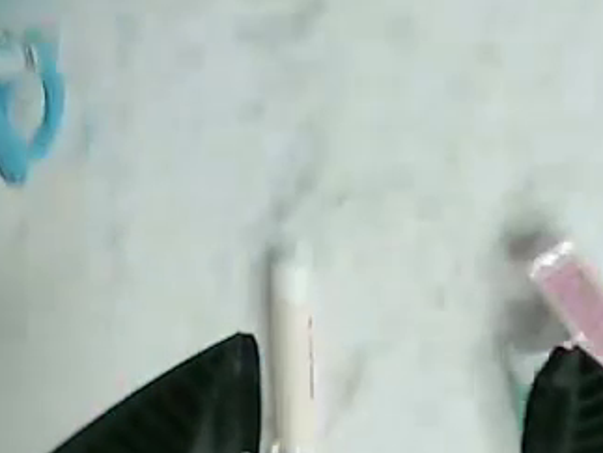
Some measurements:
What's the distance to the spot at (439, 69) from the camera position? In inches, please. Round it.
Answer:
10in
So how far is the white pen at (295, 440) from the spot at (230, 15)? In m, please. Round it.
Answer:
0.14m
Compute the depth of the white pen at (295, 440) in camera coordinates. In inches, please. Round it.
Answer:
11in
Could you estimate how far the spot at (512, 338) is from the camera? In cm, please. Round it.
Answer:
27cm
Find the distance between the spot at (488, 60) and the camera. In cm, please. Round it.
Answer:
26cm
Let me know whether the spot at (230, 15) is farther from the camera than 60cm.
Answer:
nope
